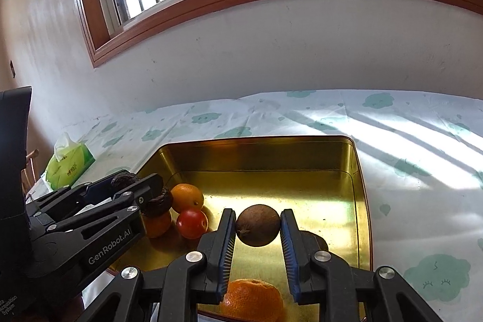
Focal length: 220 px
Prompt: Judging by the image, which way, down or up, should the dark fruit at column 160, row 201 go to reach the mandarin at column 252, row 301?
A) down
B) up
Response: A

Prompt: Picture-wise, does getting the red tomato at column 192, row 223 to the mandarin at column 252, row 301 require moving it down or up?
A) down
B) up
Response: A

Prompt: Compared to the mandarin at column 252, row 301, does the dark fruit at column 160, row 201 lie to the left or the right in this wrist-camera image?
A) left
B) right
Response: A

